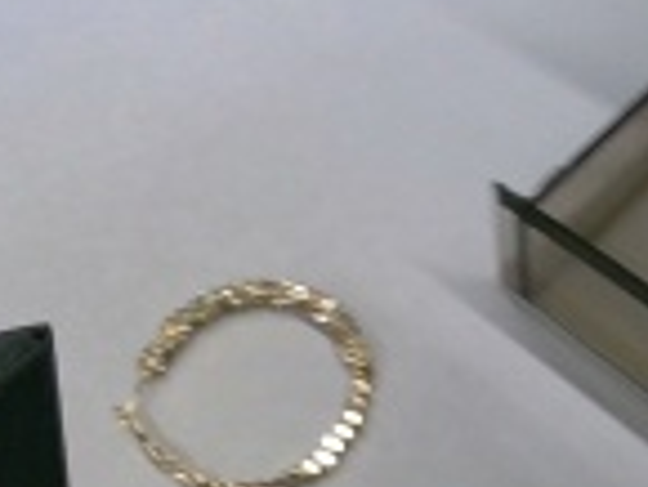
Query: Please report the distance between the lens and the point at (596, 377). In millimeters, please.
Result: ~169 millimeters.
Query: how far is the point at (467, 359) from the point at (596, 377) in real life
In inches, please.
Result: ~0.9 inches.
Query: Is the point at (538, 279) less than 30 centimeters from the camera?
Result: Yes.
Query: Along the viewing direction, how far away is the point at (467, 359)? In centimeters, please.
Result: ~17.5 centimeters.
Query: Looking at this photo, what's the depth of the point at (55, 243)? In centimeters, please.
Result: ~20.7 centimeters.
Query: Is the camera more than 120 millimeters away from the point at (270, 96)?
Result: Yes.
